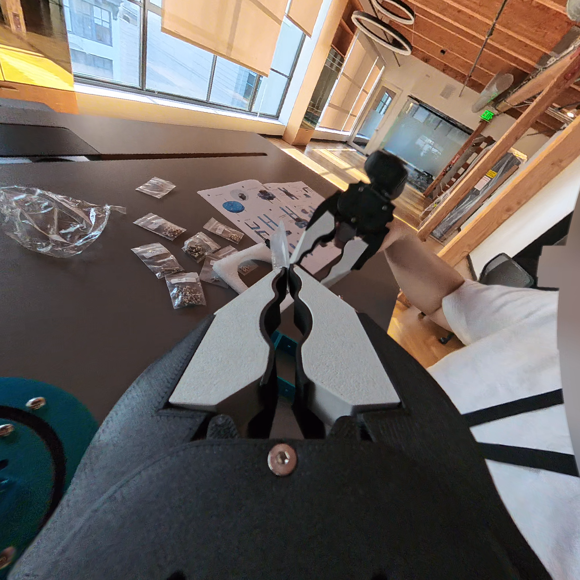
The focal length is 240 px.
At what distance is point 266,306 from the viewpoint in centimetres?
10.0

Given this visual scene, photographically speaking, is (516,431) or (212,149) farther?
(212,149)

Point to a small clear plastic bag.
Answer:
(280, 248)

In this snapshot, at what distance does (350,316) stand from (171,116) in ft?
15.18

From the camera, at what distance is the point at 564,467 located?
19.3 centimetres

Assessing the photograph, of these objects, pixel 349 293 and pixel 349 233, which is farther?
pixel 349 293

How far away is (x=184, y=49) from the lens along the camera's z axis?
341.8 cm

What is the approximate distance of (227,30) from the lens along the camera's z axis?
137.37 inches

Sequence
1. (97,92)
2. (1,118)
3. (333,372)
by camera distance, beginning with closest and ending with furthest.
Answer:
(333,372), (1,118), (97,92)

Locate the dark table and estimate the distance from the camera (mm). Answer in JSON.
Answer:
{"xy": [78, 314], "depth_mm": 239}

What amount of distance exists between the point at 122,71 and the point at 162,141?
382.3cm

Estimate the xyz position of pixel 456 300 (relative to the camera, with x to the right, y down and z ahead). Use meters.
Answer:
(0.290, 0.019, 0.424)

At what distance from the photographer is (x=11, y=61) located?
1.84 m

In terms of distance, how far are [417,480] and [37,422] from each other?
175 millimetres

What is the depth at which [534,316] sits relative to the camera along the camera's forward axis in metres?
0.31

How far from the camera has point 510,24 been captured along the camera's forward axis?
377.4 cm

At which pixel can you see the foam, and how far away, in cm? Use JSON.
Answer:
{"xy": [232, 270], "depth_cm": 35.2}

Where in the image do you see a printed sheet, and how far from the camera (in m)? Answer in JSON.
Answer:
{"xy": [260, 204], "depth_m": 0.544}

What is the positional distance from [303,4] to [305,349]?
21.565 feet

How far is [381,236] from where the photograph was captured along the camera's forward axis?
0.33 meters

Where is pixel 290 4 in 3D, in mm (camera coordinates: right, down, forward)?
(13, -4781, 4082)
